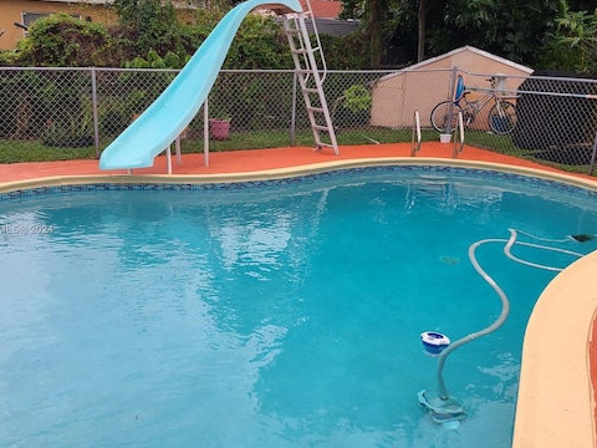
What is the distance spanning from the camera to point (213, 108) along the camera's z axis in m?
10.3

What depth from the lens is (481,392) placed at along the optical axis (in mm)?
3134

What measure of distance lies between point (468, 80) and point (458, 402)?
9.51 metres

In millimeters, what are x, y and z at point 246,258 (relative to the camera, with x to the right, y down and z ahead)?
(-471, 312, 5074)

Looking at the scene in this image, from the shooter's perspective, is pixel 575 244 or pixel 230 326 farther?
pixel 575 244

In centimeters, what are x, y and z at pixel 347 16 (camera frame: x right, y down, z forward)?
(133, -564, 1530)

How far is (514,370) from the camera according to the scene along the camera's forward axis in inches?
133

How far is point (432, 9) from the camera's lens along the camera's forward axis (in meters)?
13.3

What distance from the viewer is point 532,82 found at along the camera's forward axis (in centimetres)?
983

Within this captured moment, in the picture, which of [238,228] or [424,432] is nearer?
[424,432]

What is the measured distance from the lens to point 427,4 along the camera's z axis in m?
12.9

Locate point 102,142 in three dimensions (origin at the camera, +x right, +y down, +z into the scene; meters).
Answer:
(-3.14, -1.30, 8.93)

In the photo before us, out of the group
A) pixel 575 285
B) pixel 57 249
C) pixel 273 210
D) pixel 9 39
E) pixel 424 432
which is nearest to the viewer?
pixel 424 432

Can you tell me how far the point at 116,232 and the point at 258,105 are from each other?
19.1 ft

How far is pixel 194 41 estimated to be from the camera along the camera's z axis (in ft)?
34.2

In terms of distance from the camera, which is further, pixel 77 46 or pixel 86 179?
pixel 77 46

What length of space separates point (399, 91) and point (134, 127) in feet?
20.3

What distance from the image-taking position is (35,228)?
18.3 ft

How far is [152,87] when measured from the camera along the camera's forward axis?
9483 millimetres

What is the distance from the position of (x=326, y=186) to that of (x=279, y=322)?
3987 mm

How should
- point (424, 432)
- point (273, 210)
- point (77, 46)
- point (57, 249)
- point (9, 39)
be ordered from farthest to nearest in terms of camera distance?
point (9, 39)
point (77, 46)
point (273, 210)
point (57, 249)
point (424, 432)

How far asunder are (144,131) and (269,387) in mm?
4813

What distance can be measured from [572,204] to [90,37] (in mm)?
7899
